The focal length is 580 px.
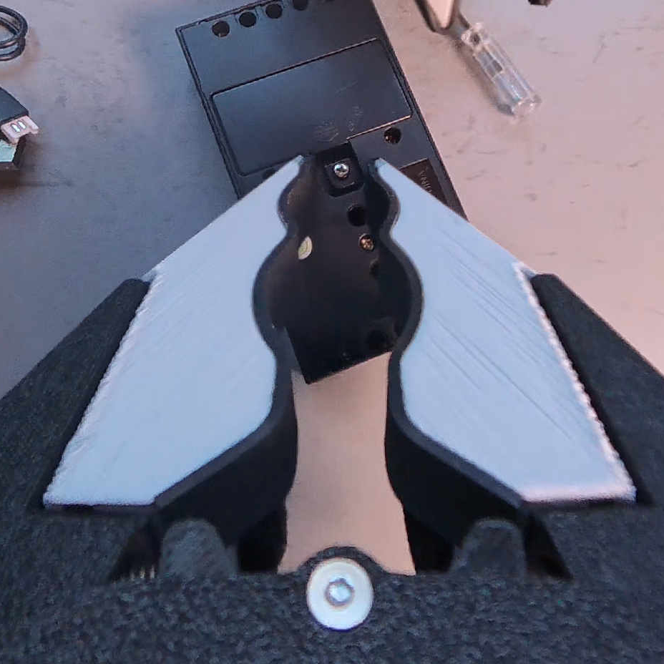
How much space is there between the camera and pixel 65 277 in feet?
0.563

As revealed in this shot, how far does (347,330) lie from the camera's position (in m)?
0.153

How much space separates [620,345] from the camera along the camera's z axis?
84 mm

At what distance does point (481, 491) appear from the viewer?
7.0 cm

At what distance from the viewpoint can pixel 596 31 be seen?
17.8 centimetres

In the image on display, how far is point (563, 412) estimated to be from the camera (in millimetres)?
76

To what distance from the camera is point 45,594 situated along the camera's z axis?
0.203ft

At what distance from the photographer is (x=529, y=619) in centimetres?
5.5
